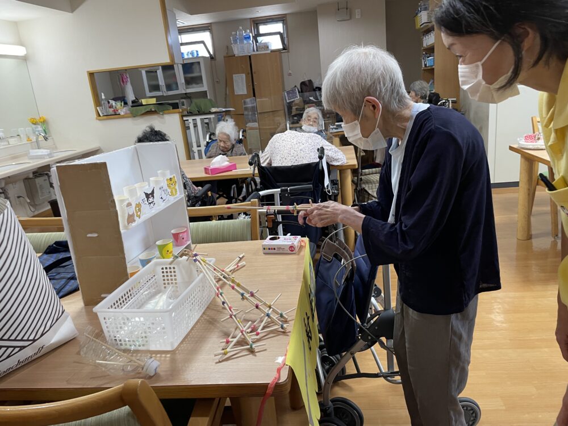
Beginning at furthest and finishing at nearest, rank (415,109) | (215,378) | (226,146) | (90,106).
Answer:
(90,106) → (226,146) → (415,109) → (215,378)

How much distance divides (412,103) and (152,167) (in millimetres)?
1187

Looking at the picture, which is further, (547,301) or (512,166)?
(512,166)

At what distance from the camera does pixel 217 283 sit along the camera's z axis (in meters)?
1.43

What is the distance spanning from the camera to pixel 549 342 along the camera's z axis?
213 centimetres

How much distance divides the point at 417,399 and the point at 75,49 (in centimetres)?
558

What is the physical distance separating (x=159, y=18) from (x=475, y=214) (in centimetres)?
491

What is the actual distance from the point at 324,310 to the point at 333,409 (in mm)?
413

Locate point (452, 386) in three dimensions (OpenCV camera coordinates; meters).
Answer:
(0.52, 0.53, 1.25)

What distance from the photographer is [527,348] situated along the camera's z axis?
2105mm

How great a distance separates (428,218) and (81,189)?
1029mm

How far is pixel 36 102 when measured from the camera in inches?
213

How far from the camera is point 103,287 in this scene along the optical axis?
4.52 feet

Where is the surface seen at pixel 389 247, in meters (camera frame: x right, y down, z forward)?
(0.29, 0.09, 1.12)

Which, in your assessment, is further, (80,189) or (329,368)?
(329,368)

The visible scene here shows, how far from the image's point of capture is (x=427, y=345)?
1.24 m

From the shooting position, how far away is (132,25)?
4.98 meters

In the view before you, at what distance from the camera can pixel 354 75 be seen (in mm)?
1177

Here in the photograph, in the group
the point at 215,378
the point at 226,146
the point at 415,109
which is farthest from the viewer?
the point at 226,146

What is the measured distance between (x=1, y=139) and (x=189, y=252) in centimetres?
458

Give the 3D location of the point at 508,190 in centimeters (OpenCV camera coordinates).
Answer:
(258, -26, 470)

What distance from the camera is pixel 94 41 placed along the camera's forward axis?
5.09m
